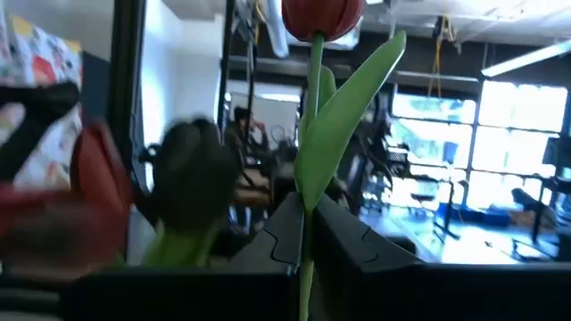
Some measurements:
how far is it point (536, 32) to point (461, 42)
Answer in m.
approx 0.84 m
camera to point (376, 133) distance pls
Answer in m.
Estimated at 0.50 m.
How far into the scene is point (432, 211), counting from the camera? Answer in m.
Roughly 4.34 m from the viewpoint.
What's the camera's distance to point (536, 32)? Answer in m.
Approximately 3.79 m.
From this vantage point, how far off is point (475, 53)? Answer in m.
4.25 m.
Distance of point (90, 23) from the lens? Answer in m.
3.86 m.
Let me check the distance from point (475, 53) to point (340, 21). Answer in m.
Roughly 5.22 m.
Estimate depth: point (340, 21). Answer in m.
Its depth is about 0.11 m.
